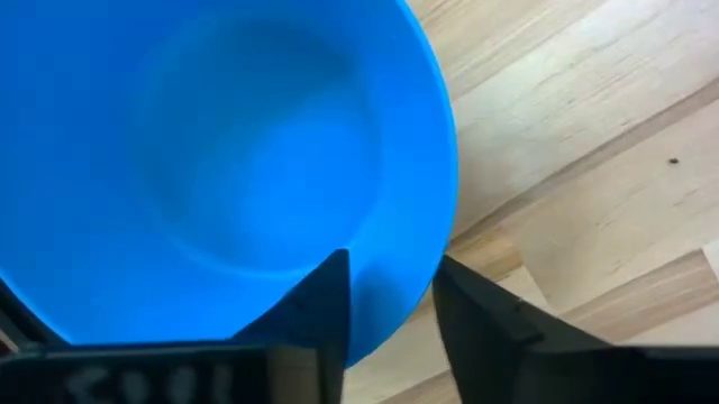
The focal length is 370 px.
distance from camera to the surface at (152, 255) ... 12.3 centimetres
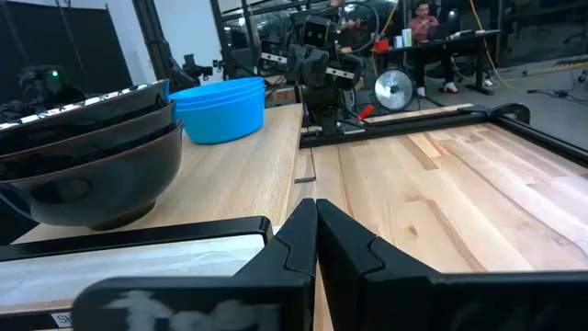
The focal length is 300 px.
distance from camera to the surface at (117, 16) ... 292.3 centimetres
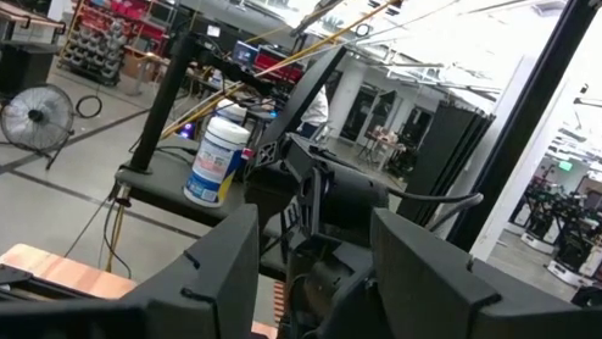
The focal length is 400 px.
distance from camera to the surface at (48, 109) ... 303.4 centimetres
